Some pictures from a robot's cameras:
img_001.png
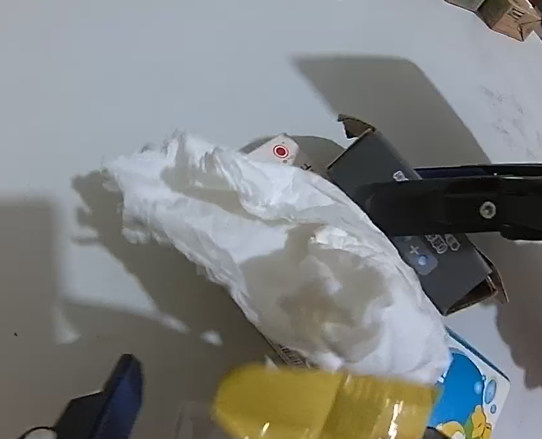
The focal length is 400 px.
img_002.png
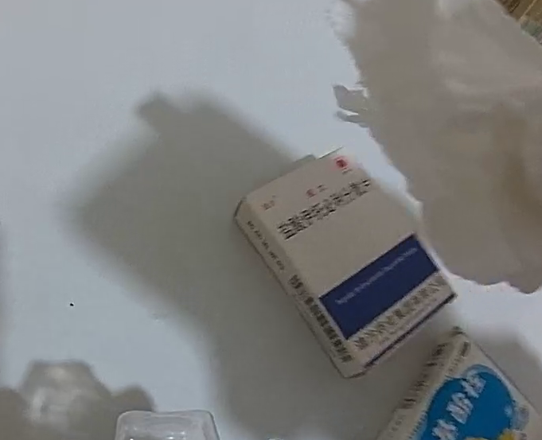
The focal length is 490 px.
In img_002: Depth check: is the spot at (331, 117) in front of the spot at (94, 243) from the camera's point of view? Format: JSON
{"result": false}
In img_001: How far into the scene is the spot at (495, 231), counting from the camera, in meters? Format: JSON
{"result_m": 0.115}
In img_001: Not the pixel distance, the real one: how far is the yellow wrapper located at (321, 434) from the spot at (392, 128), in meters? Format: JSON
{"result_m": 0.191}
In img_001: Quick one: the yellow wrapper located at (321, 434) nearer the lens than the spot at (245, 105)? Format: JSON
{"result": true}
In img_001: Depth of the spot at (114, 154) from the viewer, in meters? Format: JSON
{"result_m": 0.168}
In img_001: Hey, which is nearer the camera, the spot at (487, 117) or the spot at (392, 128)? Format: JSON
{"result": "spot at (392, 128)"}
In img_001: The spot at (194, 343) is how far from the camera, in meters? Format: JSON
{"result_m": 0.146}
